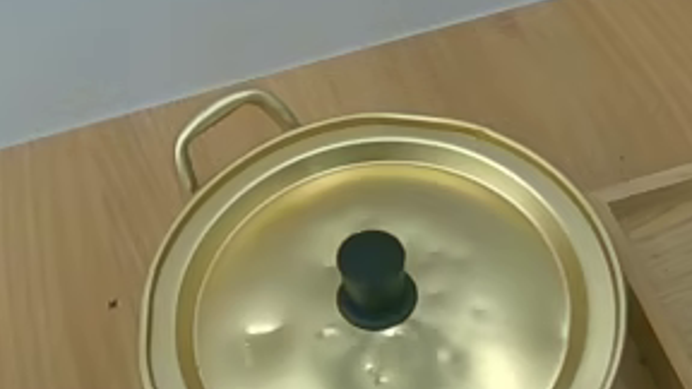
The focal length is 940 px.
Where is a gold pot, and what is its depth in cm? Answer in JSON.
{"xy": [385, 308], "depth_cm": 31.3}
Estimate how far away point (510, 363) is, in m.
0.310
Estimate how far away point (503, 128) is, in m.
0.463
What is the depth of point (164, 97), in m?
0.491
